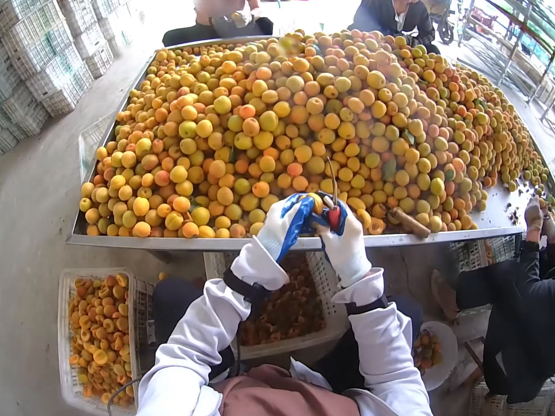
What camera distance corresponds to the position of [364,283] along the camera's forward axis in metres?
0.35

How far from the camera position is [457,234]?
524 mm

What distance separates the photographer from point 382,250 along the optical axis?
969 millimetres

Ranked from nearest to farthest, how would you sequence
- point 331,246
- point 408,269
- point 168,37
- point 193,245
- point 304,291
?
point 331,246 < point 193,245 < point 304,291 < point 408,269 < point 168,37

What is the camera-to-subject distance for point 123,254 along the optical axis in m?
0.89

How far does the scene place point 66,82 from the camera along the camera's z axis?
120.2 cm

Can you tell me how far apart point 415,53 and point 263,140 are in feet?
2.20

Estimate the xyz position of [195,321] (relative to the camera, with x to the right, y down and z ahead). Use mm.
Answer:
(-129, 181, 346)

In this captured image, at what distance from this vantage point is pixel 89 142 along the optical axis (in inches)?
37.21

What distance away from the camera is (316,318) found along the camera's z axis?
2.607 feet

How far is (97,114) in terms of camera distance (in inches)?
51.61

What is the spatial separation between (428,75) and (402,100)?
29.1 centimetres

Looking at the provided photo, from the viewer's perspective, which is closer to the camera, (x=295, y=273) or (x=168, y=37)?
(x=295, y=273)

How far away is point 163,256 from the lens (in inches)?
34.47

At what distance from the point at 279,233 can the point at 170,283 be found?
0.76m

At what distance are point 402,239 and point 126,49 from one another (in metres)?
2.77

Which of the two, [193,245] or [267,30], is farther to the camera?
[267,30]

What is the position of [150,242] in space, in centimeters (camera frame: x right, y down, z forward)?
(-28.9, 7.7, 50.2)

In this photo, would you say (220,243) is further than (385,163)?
No

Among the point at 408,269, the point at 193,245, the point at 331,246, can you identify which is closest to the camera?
the point at 331,246

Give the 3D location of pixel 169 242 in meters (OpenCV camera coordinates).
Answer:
(-0.242, 0.078, 0.508)

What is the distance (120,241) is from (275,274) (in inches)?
15.21

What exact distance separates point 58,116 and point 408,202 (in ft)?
8.04
